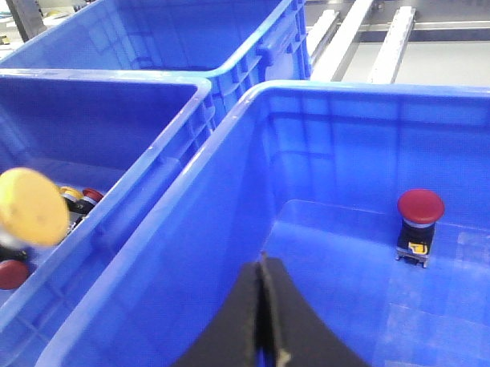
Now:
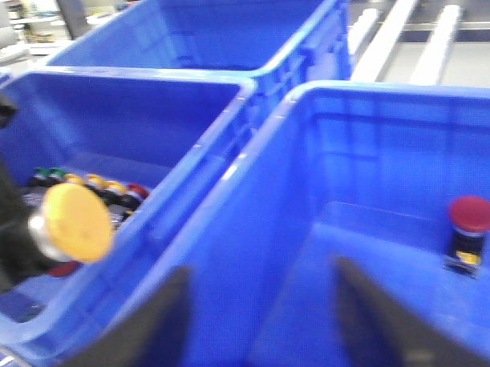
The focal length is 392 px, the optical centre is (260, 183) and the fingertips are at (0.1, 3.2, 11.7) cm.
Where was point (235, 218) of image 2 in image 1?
[189, 219]
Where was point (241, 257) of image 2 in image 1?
[197, 258]
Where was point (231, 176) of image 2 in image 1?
[184, 177]
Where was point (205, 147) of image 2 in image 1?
[160, 149]
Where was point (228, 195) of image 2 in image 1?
[181, 196]
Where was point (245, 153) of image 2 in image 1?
[199, 154]
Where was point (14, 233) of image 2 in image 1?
out of view
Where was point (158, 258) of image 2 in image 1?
[111, 263]
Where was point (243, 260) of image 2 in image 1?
[199, 261]
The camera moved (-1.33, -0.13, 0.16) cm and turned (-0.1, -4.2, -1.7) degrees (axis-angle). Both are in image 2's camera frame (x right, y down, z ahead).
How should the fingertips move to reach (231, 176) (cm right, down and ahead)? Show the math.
Same point in image 1: (184, 177)
Lens distortion: small
Without the rotation = (184, 177) rotated by (0.1, 4.2, 1.7) degrees = (214, 175)
Disparity in x = 214 - 231 = -17 px
Pixels from centre = 214 - 260 = -46 px
Depth = (focal length * move right - pixels from centre * move ahead) / disparity = (392 * (-1.33) - (-46) * 0.16) / (-17) = (-521.36 - (-7.36)) / (-17) = -514 / (-17) = 30.2 cm
Right of the camera = (x - centre x) * depth / focal length = (231 - 260) * 30.2 / 392 = -2.2 cm
Down from the camera = (y - centre y) * depth / focal length = (176 - 183) * 30.2 / 392 = -0.5 cm
From the fingertips = (right, down, depth) - fingertips = (-2.2, -0.5, 30.2) - (0.1, 3.2, 11.7) = (-2.3, -3.7, 18.5) cm
Between the fingers? no
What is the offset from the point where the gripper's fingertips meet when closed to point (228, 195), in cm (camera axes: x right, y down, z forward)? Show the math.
Same point in image 1: (181, 196)
Lens distortion: small
Without the rotation = (181, 196) rotated by (0.1, 4.2, 1.7) degrees = (210, 193)
Disparity in x = 210 - 228 = -18 px
Pixels from centre = 210 - 260 = -50 px
Depth = (focal length * move right - pixels from centre * move ahead) / disparity = (392 * (-1.33) - (-50) * 0.16) / (-18) = (-521.36 - (-8)) / (-18) = -513.36 / (-18) = 28.5 cm
Right of the camera = (x - centre x) * depth / focal length = (228 - 260) * 28.5 / 392 = -2.3 cm
Down from the camera = (y - centre y) * depth / focal length = (195 - 183) * 28.5 / 392 = 0.9 cm
From the fingertips = (right, down, depth) - fingertips = (-2.3, 0.9, 28.5) - (0.1, 3.2, 11.7) = (-2.4, -2.3, 16.8) cm
Between the fingers? no
